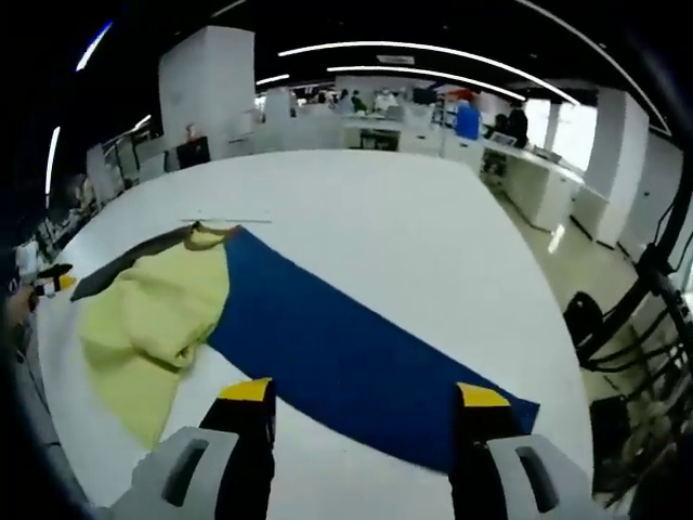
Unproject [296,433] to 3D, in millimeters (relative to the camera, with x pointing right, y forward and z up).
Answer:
(-47, 140, -118)

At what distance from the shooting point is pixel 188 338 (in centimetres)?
17.7

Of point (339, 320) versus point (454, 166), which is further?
point (454, 166)

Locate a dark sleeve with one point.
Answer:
[120,264]

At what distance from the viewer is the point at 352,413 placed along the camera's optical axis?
152 millimetres

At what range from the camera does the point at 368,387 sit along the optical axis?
167 mm

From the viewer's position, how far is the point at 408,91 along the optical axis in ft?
13.386

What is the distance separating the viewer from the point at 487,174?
2878 mm

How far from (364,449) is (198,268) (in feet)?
0.988

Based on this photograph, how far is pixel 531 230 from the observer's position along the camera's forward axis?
1.981m

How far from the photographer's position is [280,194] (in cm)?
46.1

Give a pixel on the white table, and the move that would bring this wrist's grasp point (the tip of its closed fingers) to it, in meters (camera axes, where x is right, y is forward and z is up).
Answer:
(368,217), offset (0.006, 0.251, 0.157)

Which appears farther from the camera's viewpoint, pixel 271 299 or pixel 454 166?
pixel 454 166

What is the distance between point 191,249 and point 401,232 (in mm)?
344

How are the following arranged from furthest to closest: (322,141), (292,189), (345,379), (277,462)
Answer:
(322,141) > (292,189) > (345,379) > (277,462)

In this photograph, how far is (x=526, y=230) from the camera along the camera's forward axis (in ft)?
6.454

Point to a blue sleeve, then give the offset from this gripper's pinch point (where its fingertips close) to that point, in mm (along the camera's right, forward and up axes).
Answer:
(347, 352), offset (-21, 63, -9)

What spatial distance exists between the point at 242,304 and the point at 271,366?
85 mm

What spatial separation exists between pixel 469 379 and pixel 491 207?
42.4 cm

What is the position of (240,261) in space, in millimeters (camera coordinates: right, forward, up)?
(-157, 280, 21)
